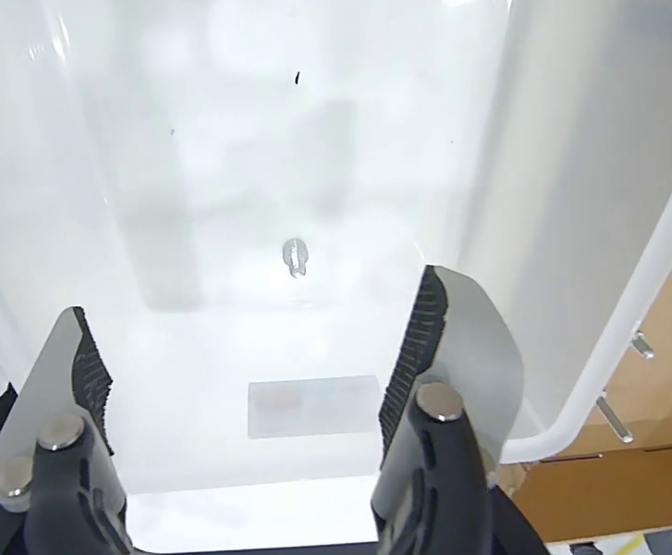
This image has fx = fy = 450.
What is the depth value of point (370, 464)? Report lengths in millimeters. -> 176 millimeters
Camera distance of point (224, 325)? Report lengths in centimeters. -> 24.8 centimeters
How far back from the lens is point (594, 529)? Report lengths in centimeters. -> 33.2 centimeters
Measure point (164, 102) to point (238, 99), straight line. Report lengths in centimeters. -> 2.9 centimeters
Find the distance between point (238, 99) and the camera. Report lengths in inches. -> 7.0 inches
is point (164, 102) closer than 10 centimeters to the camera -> nope
